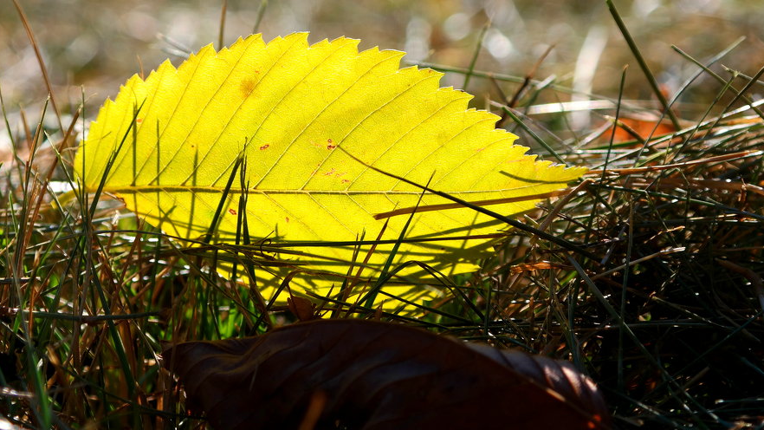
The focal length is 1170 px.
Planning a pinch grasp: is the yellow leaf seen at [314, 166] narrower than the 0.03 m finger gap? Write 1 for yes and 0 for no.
0
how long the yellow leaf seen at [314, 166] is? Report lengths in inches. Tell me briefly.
The maximum extent of the yellow leaf seen at [314, 166] is roughly 3.2 in.
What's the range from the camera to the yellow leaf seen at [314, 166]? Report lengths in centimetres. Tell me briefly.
The range from the camera to the yellow leaf seen at [314, 166] is 19.5 cm.
